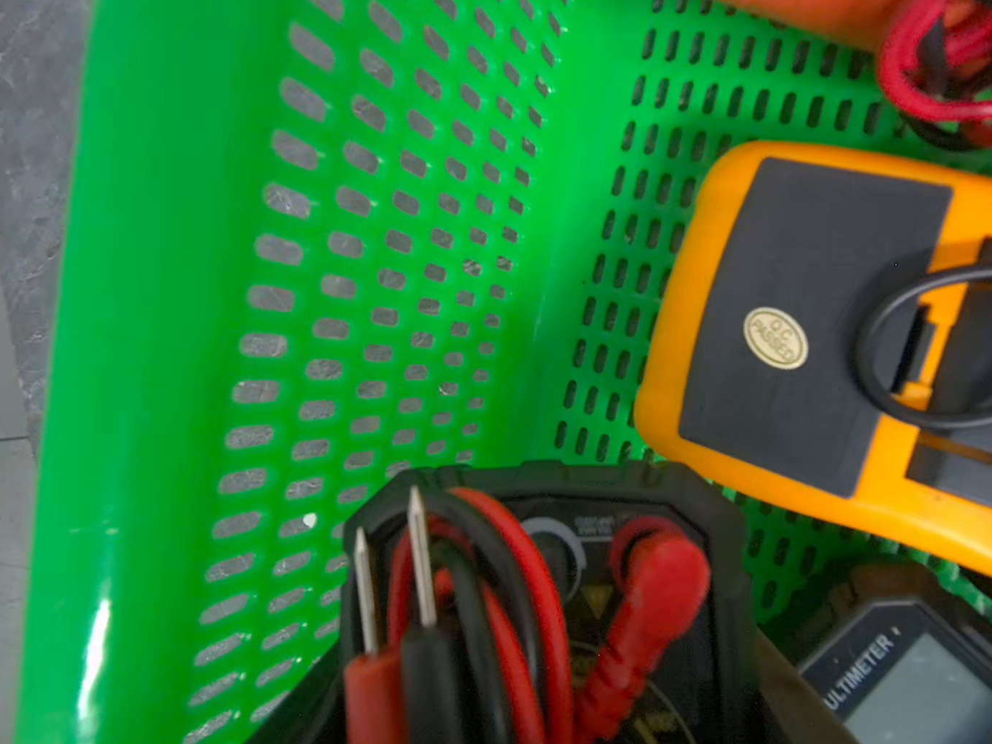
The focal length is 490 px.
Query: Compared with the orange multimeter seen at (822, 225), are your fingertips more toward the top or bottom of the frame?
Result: bottom
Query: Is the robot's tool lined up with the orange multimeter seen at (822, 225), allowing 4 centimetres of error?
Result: no
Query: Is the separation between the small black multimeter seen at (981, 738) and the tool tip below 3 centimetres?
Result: no
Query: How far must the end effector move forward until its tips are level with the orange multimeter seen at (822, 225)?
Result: 3.1 centimetres
